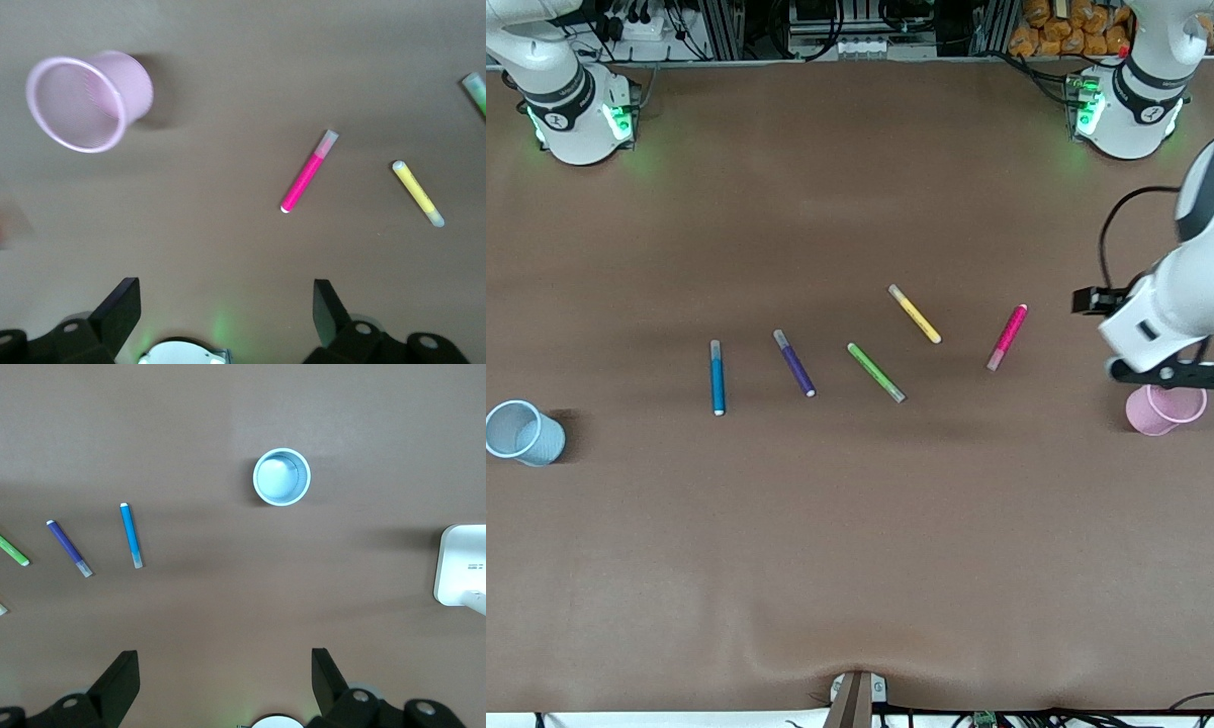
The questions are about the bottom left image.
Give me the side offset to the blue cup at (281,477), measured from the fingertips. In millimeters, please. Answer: Right 83 millimeters.
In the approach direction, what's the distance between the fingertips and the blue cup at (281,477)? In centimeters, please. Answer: About 40.6 centimeters.
